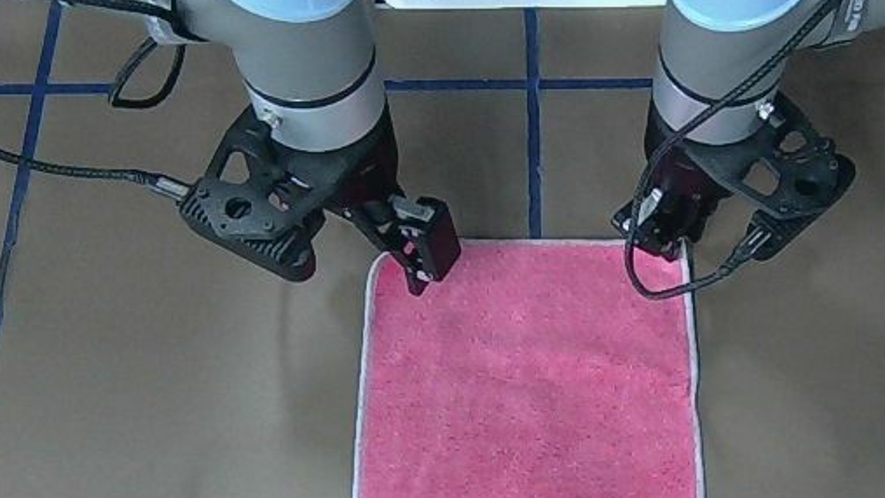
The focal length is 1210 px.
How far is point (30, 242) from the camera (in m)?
0.916
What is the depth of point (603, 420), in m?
0.870
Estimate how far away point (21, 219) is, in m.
0.920
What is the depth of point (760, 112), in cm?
71.5
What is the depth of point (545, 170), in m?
0.962
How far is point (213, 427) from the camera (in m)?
0.857
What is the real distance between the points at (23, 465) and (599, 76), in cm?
53.2
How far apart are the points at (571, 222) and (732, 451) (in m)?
0.224
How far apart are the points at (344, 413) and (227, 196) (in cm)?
22.5
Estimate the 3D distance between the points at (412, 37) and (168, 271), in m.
0.283
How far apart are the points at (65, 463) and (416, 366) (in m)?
0.250
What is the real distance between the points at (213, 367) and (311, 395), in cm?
7.6
